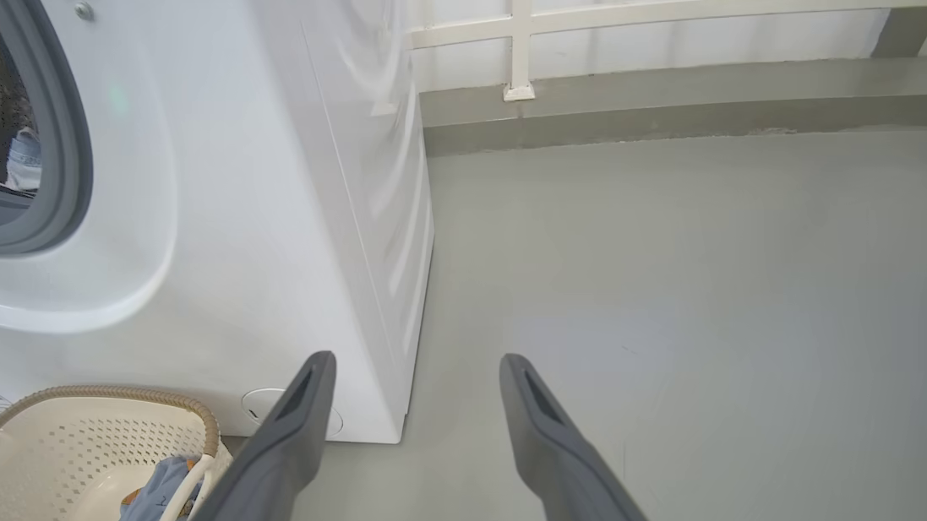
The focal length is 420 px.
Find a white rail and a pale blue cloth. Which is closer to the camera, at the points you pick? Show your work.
White rail: at (515, 45), depth ≈ 86.6 cm
Pale blue cloth: at (23, 158), depth ≈ 36.9 cm
Comparison: 36.9 < 86.6
Closer: pale blue cloth
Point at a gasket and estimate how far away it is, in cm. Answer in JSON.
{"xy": [62, 163], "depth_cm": 26.8}
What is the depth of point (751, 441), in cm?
41.0
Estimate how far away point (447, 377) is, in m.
0.53
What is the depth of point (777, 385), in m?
0.45
